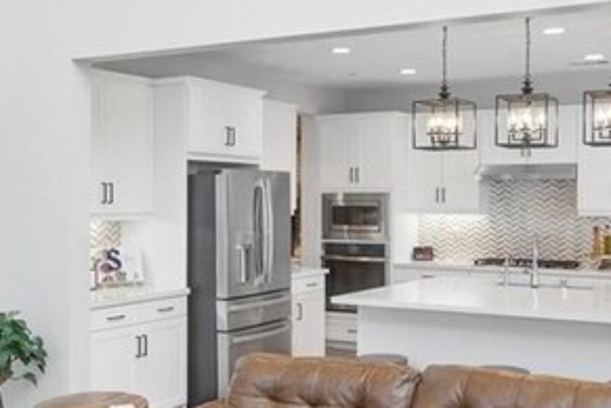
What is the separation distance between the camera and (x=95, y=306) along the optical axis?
5.30 metres

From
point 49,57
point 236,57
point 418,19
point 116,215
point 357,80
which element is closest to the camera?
point 418,19

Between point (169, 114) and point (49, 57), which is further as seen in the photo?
point (169, 114)

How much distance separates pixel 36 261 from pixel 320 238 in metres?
4.39

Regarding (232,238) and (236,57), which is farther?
(236,57)

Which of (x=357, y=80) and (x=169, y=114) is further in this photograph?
(x=357, y=80)

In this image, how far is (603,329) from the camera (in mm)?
4999

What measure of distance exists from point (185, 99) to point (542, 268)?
162 inches

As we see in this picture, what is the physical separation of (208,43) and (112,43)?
66cm

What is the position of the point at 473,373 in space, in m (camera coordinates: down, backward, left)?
(0.64, -3.33, -0.63)

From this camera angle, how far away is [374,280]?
29.2ft

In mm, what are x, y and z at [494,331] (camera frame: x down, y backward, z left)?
(766, -5345, -1134)

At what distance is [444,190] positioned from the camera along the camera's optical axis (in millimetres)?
8977

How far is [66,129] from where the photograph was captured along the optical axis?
5.02m

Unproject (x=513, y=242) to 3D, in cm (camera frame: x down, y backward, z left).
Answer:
(39, -902, -210)

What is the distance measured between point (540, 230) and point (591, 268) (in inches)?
26.7

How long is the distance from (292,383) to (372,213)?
17.8 feet

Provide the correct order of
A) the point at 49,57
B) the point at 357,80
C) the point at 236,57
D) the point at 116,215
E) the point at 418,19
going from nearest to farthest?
the point at 418,19
the point at 49,57
the point at 116,215
the point at 236,57
the point at 357,80

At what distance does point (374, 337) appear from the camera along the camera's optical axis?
18.6 ft

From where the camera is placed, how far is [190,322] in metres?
6.35

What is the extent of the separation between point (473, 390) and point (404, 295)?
2.39 m

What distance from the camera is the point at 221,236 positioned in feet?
20.4

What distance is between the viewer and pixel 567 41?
6687mm
